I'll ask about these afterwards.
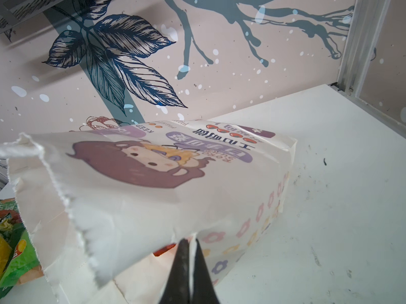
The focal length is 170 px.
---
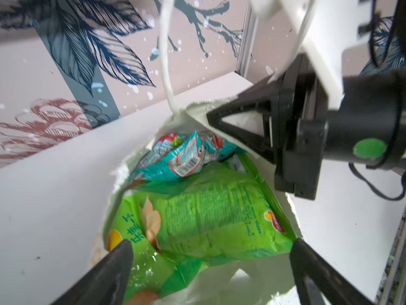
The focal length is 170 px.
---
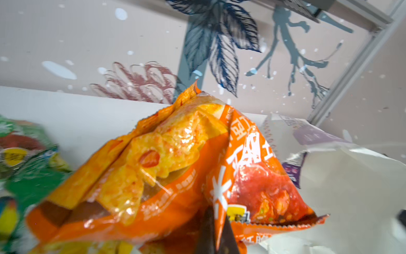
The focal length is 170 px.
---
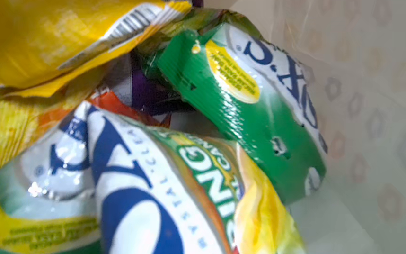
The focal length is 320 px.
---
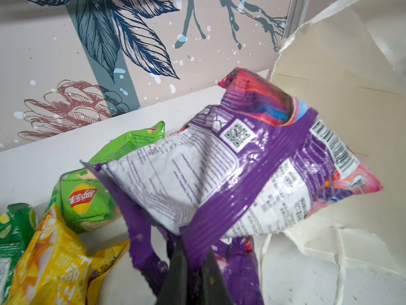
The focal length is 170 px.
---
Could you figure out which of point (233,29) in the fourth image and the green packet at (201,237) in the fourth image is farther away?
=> point (233,29) in the fourth image
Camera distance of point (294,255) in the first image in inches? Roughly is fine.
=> 10 inches
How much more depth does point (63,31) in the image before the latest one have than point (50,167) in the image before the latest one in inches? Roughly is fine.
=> 2 inches
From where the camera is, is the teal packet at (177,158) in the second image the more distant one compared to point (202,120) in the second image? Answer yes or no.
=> yes
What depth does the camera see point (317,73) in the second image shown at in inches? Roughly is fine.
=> 4 inches
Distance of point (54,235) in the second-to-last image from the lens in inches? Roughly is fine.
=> 3 inches
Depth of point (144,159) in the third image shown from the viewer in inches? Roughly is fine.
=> 4 inches
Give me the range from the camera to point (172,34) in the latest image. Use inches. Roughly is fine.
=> 18 inches
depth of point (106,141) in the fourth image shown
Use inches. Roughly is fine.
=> 3 inches
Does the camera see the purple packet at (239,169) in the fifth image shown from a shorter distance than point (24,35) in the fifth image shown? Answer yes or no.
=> yes
